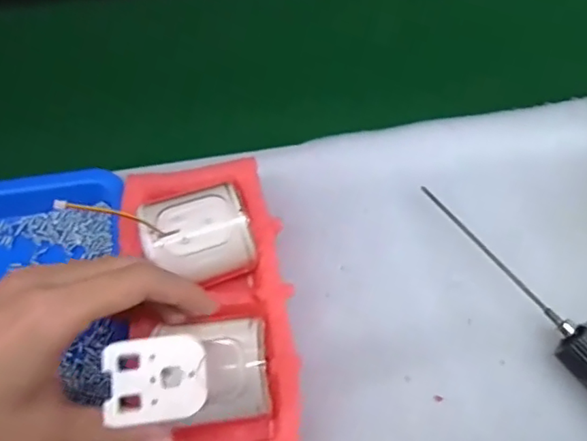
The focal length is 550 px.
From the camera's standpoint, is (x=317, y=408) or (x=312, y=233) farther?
(x=312, y=233)

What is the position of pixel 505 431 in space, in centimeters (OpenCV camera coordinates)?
(12.9, 12.8, 32.9)

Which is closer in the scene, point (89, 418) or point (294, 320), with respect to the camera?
point (89, 418)

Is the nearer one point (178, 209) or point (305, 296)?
point (178, 209)

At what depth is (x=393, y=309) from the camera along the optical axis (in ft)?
1.194

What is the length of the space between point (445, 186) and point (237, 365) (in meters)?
0.206

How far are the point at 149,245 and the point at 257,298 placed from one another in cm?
6.9

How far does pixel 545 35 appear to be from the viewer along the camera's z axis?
2.037 ft

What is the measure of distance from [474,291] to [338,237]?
0.099 metres

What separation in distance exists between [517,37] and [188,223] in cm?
49.9

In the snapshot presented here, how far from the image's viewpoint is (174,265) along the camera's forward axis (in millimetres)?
312

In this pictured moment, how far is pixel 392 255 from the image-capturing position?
379 mm

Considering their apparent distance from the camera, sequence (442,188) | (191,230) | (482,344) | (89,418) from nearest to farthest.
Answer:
(89,418), (191,230), (482,344), (442,188)

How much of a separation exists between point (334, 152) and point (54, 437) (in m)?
0.254

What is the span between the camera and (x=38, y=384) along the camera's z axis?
0.238 meters

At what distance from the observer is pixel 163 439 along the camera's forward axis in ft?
0.857

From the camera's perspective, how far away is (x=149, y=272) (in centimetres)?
26.2

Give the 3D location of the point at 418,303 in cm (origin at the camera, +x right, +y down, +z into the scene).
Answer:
(8.4, 5.6, 36.4)

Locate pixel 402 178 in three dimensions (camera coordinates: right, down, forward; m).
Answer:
(0.081, -0.031, 0.398)

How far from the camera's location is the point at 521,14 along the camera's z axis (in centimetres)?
61.3

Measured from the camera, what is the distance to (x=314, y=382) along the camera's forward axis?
33.9cm

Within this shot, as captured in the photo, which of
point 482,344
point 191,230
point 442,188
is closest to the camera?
point 191,230

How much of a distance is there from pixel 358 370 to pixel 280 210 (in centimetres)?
11.8
